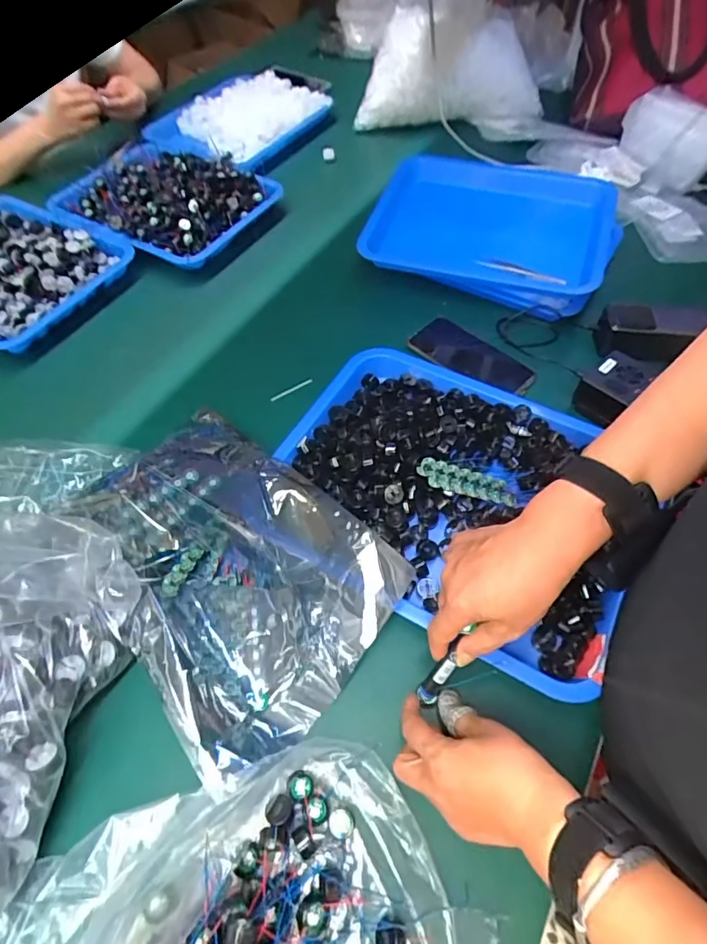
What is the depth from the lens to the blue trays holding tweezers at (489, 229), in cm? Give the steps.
Opposite edges: (383, 191), (610, 263)
Actual size across the view: about 34.4 cm
Size in pixels = sqrt((610 - 383)^2 + (263 - 191)^2) = 238 px
Focal length: about 510 px
Distance from the camera = focal length * actual size / size in pixels = 510 * 34.4 / 238 = 73.7 cm
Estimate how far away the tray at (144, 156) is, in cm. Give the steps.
Opposite edges: (47, 206), (282, 190)
Actual size across the view: about 35.2 cm
Size in pixels = sqrt((282 - 47)^2 + (206 - 190)^2) = 236 px
Distance from the camera = focal length * actual size / size in pixels = 510 * 35.2 / 236 = 76.1 cm
